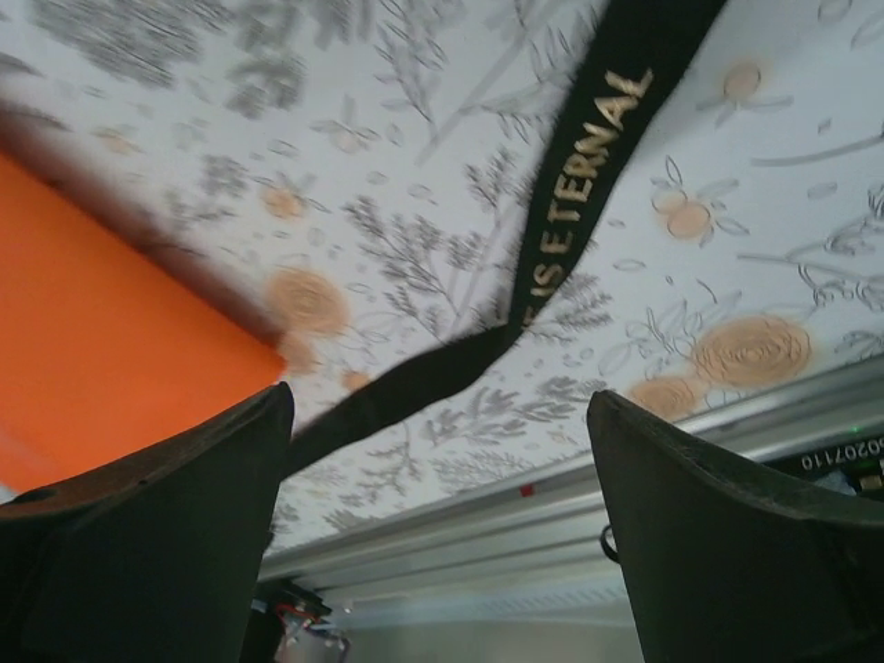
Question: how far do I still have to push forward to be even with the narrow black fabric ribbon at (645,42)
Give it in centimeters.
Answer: Approximately 6.0 centimeters.

